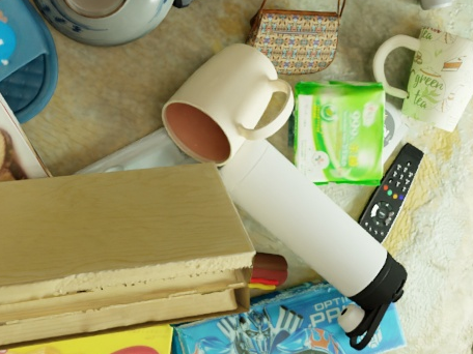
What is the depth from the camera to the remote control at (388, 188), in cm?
104.9
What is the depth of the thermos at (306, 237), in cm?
96.2
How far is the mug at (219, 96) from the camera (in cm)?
92.2
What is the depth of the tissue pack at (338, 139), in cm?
99.5
